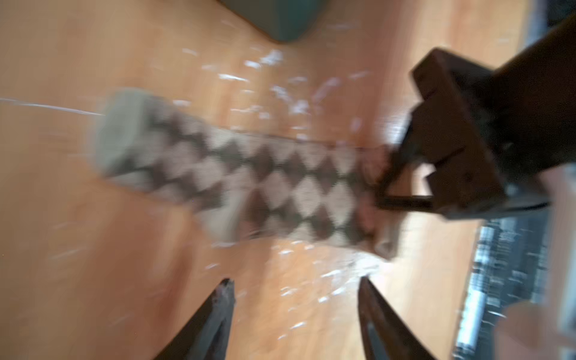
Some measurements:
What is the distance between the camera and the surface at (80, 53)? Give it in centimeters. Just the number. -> 20.7
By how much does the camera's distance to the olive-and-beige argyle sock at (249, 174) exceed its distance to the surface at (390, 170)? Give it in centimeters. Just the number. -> 4.3
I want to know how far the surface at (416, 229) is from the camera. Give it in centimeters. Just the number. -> 19.1
